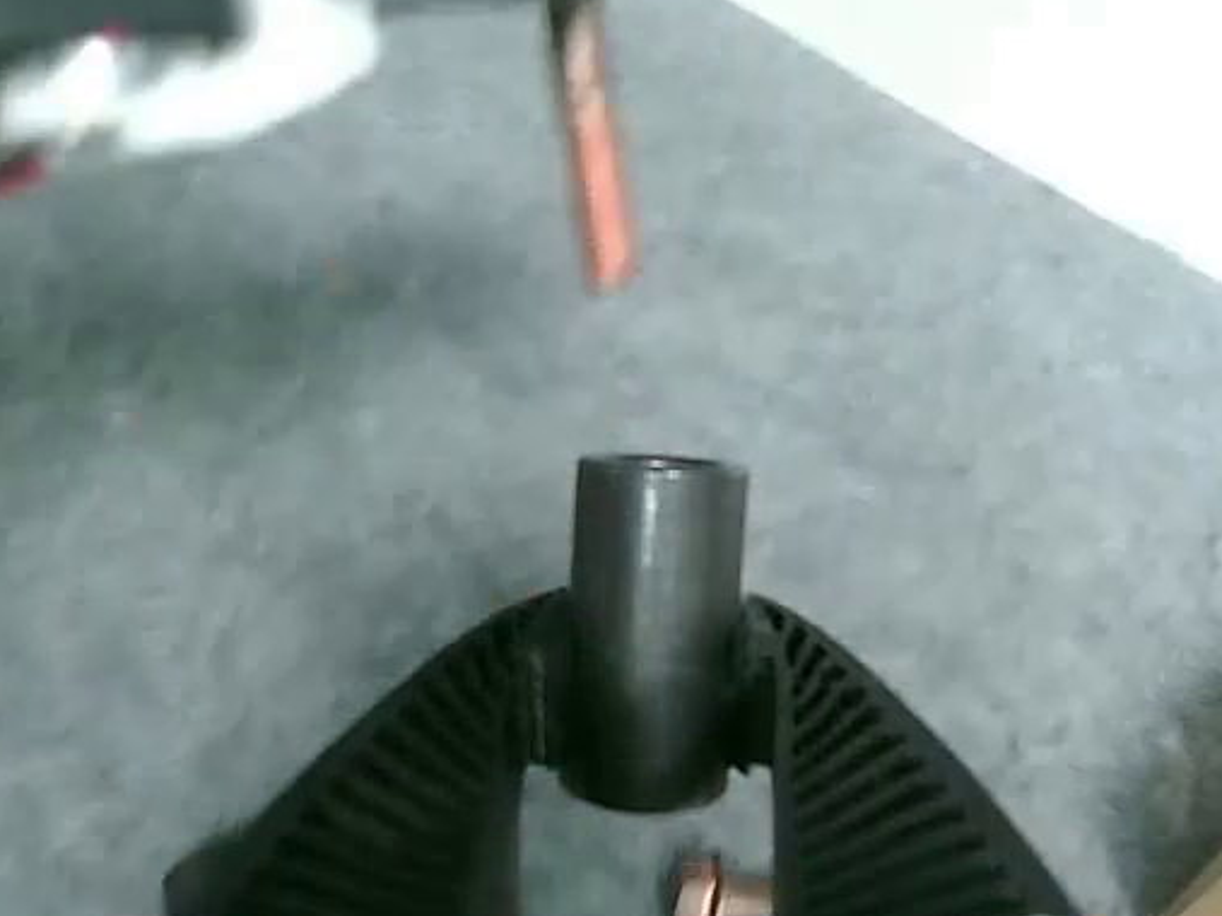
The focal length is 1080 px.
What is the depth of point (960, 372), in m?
0.363
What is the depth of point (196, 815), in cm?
21.1
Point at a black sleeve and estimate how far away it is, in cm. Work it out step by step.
Position in the image: (656, 613)
Edge pixels: (573, 627), (743, 641)
Apparent size = sqrt((743 - 573)**2 + (641 - 627)**2) = 171 px
Real size ~ 1.9 cm
Depth = focal length * real size / apparent size = 1080 * 1.9 / 171 = 12.0 cm
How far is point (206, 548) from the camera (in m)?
0.255
